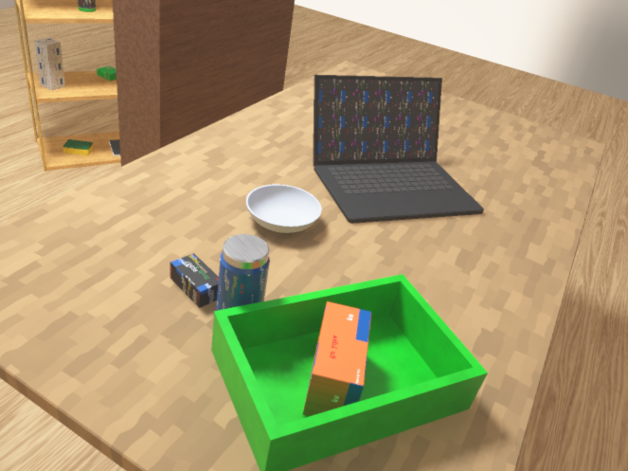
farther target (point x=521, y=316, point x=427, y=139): Point x=427, y=139.
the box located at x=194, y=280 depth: 0.816 m.
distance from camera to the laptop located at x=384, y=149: 1.270 m.
